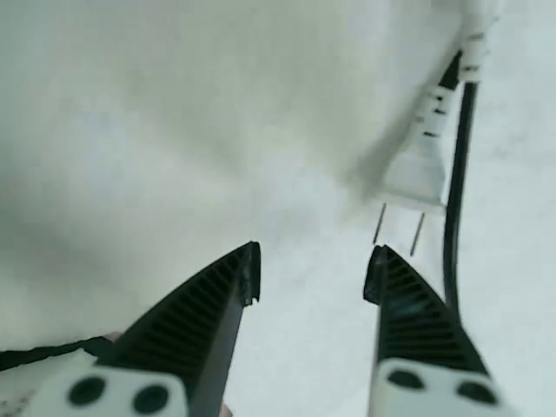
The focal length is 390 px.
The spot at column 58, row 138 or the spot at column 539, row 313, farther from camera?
the spot at column 539, row 313
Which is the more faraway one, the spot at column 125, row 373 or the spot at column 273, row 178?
the spot at column 273, row 178
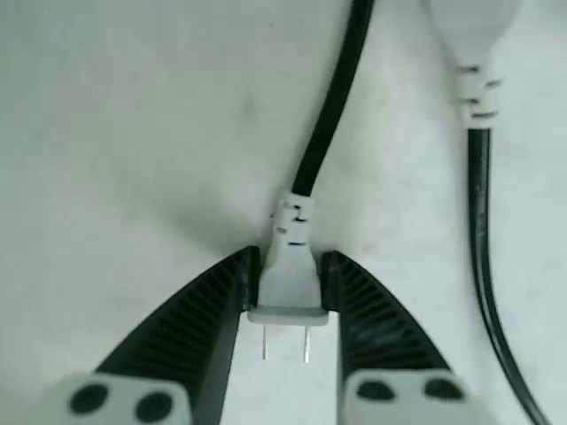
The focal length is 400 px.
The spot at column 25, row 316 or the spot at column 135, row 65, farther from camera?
the spot at column 25, row 316
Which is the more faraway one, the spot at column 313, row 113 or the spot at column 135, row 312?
the spot at column 135, row 312
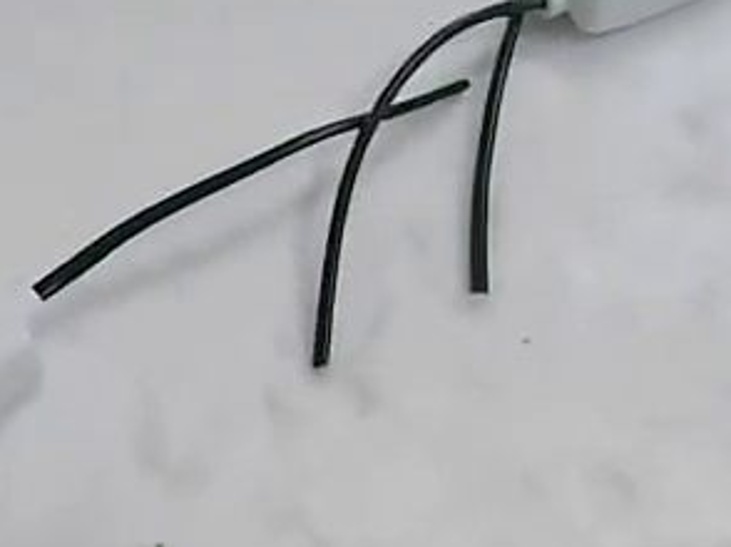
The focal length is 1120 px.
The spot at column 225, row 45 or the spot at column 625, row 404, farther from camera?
the spot at column 225, row 45
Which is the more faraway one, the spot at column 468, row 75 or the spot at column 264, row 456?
the spot at column 468, row 75
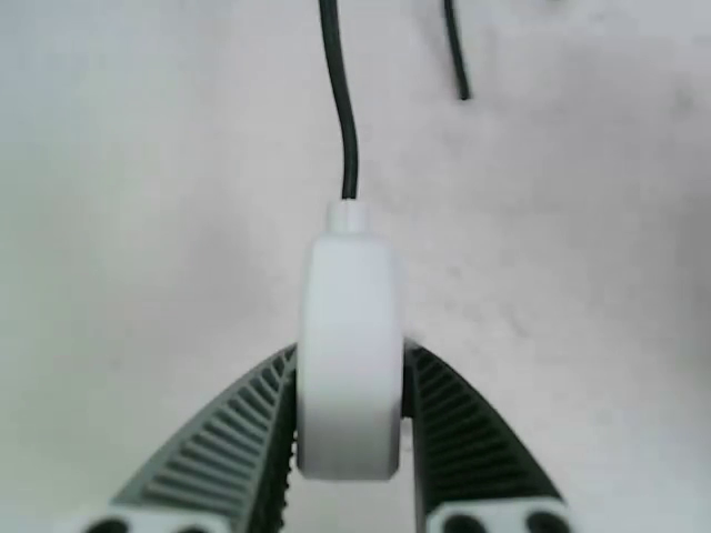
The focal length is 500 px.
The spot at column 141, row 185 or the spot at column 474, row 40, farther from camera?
the spot at column 141, row 185
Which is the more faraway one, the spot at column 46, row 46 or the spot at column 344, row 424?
the spot at column 46, row 46
